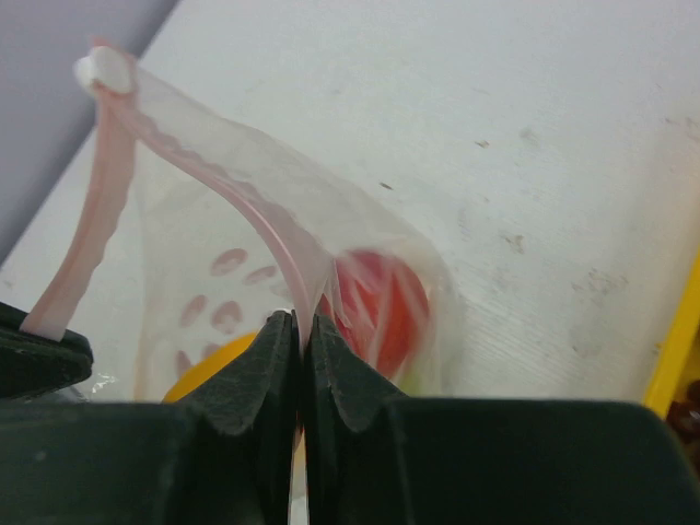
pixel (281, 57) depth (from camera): 52.9 cm
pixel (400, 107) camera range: 46.8 cm
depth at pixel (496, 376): 37.8 cm
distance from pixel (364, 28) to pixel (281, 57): 9.7 cm
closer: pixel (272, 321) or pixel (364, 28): Pixel (272, 321)
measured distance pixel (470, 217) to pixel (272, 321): 31.9 cm
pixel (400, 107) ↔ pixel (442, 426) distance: 46.5 cm
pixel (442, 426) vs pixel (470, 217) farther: Pixel (470, 217)
